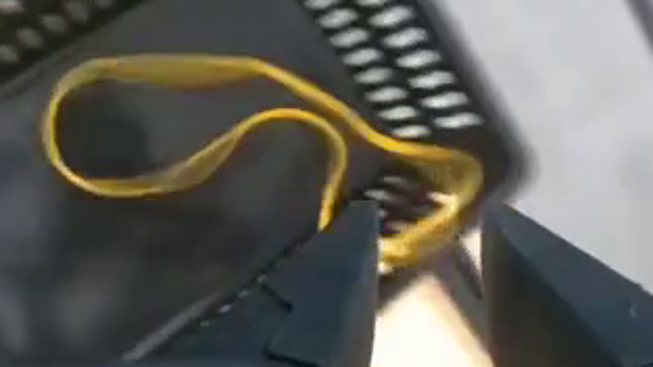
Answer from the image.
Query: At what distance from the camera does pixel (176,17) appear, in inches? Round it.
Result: approx. 8 in
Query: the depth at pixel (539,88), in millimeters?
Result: approx. 1395 mm
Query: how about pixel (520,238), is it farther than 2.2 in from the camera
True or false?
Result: true
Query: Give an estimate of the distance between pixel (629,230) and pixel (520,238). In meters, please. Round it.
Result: approx. 1.55 m
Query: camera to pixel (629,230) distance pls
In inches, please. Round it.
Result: approx. 59 in
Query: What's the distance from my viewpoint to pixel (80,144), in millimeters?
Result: approx. 197 mm
